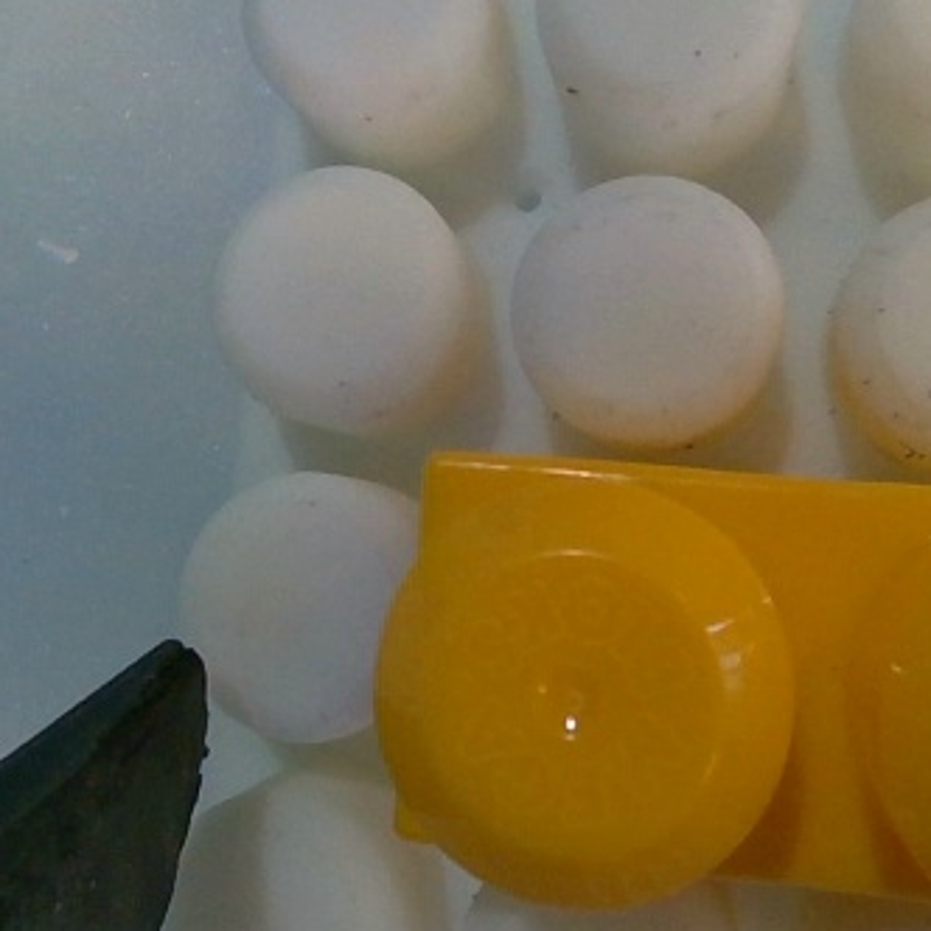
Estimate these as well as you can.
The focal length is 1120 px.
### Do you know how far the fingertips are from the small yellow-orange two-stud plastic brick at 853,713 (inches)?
1.1 inches

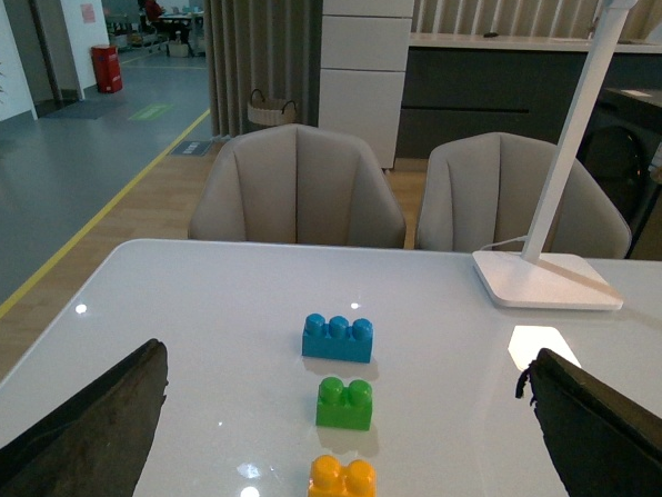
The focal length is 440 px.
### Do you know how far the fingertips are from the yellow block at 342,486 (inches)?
13.9 inches

